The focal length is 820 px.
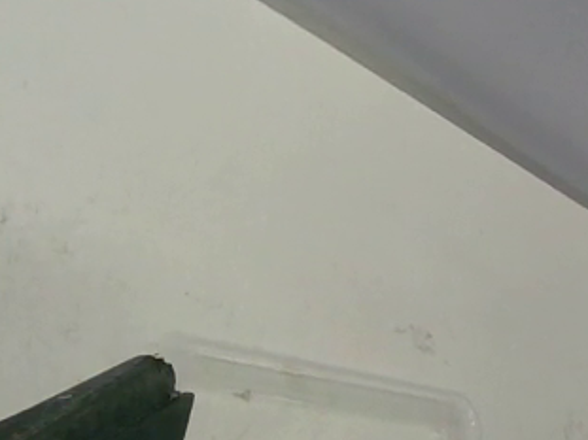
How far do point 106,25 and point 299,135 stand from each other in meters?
0.139

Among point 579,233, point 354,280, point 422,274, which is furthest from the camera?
point 579,233

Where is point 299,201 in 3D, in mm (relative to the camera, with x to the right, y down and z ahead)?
(6, -12, 550)

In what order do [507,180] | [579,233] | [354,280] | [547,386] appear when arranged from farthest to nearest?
[579,233], [507,180], [547,386], [354,280]

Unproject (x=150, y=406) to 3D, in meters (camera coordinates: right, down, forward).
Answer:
(-0.023, 0.030, 0.136)

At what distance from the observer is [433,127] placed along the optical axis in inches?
26.50

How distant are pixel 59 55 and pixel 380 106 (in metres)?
0.249

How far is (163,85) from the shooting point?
1.697ft

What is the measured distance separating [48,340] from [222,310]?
101mm

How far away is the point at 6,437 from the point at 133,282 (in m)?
0.352

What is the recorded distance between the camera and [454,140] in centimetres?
68.5

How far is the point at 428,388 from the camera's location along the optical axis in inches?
22.04

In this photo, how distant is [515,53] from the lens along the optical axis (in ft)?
2.155

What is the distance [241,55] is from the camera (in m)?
0.567

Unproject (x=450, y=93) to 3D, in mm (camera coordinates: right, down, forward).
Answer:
(136, -108, 699)

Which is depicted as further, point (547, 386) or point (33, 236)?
point (547, 386)

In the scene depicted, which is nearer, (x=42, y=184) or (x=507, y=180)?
(x=42, y=184)

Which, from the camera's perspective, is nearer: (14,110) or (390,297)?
(14,110)

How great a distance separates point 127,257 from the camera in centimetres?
45.9

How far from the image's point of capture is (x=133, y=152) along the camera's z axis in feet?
1.597

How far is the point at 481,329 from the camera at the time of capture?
618 mm

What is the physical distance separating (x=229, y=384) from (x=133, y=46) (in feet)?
0.680

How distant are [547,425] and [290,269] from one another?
10.44 inches
